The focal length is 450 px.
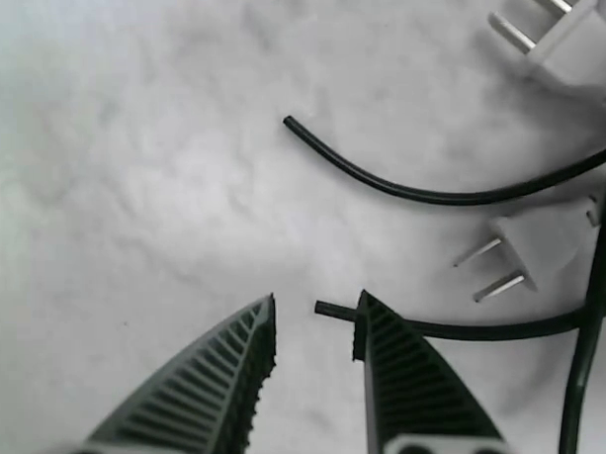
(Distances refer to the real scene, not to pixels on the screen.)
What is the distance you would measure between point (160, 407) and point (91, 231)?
7.3 centimetres

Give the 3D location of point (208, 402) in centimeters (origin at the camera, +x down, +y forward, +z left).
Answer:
(3.4, 8.9, 1.9)

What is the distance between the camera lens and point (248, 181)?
13.1 cm

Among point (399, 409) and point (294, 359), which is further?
point (294, 359)

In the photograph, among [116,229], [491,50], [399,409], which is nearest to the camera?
[399,409]

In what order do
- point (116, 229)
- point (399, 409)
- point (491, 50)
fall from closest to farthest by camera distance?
point (399, 409) → point (491, 50) → point (116, 229)

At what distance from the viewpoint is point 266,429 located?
0.14 metres

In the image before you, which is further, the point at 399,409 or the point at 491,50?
the point at 491,50

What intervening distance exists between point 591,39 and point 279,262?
9.9cm

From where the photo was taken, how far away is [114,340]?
5.72 inches

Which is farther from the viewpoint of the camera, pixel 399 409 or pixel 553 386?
pixel 553 386

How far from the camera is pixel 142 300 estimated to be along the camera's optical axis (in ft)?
0.46

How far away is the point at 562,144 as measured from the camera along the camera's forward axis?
120mm

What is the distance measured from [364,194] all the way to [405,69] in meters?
0.04

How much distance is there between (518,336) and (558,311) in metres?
0.01

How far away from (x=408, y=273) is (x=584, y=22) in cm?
7.7

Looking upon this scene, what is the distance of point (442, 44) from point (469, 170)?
34mm

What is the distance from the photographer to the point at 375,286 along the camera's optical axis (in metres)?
0.13

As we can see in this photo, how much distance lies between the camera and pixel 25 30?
0.13 m

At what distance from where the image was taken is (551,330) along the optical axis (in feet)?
0.41

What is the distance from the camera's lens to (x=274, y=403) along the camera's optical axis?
0.465 ft

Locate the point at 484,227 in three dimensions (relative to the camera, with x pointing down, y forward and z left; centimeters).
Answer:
(0.0, 12.6, -5.0)

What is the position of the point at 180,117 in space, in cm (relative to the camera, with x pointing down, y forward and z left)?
(-3.2, 13.0, 3.6)
